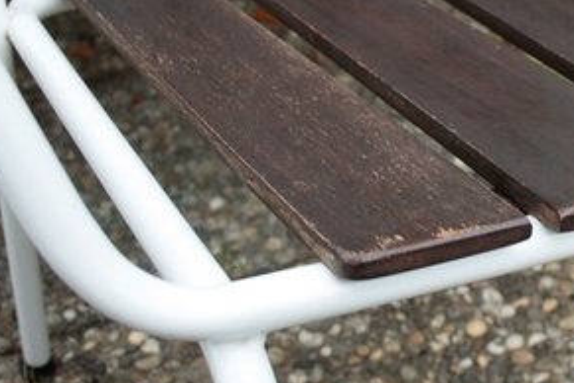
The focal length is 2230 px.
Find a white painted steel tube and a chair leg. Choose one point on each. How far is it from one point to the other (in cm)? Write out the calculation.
White painted steel tube: at (549, 245), depth ≈ 108.8 cm
Chair leg: at (26, 291), depth ≈ 142.6 cm
Gap across the image ≈ 33.0 cm
Depth gap = 142.6 − 108.8 = 33.8 cm
Straight-line distance = √(gap across the image² + depth gap²) = √(33.0² + 33.8²) = 47.2 cm
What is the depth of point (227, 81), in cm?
119.1
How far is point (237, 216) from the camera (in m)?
1.658
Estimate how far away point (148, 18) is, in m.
1.259
